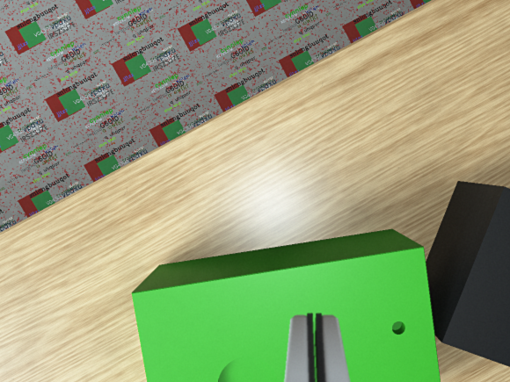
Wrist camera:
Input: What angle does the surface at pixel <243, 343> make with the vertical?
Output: 90 deg
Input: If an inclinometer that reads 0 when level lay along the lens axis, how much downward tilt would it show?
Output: 85 deg
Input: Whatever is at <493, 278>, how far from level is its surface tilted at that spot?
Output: 0 deg
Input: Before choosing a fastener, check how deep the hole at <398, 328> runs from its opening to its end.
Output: 0.8 cm
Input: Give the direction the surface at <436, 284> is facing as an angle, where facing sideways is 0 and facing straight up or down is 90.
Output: 0 deg
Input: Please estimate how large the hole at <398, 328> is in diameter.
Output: 0.9 cm
